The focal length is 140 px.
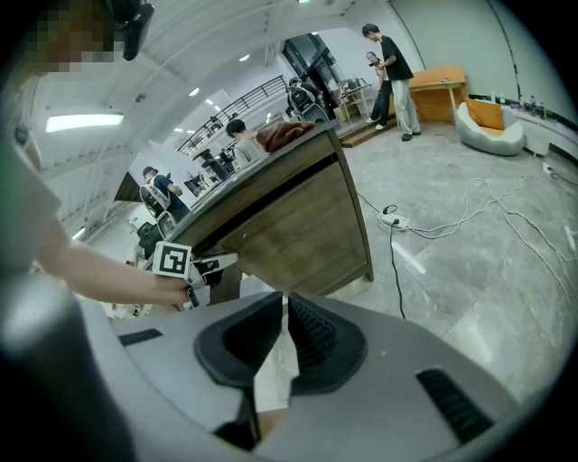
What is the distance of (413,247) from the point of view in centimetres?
63.5

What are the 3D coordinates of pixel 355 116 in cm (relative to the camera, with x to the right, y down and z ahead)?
(205.5, -334.3, 325.1)

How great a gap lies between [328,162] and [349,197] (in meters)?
0.120

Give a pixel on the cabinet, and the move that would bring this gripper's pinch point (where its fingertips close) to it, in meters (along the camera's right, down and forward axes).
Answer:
[297, 239], offset (0.036, -0.014, 0.304)

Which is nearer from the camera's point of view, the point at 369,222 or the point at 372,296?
the point at 372,296

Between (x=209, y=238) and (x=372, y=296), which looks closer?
(x=209, y=238)

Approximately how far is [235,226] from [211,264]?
118mm

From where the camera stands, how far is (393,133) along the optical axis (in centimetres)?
181.7

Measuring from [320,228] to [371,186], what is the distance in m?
1.171

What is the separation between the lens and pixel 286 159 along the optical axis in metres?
0.281

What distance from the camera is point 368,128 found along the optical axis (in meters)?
2.267

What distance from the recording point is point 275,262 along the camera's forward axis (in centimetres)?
44.3

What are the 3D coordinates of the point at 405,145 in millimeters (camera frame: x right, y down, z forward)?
(1640, -1124, 1379)

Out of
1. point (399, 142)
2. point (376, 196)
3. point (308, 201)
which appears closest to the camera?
point (308, 201)

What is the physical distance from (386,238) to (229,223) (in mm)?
910

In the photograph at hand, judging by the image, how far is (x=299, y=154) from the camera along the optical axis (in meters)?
0.280

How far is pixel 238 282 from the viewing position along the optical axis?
2.861ft

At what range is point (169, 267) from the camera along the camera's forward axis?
0.204 meters
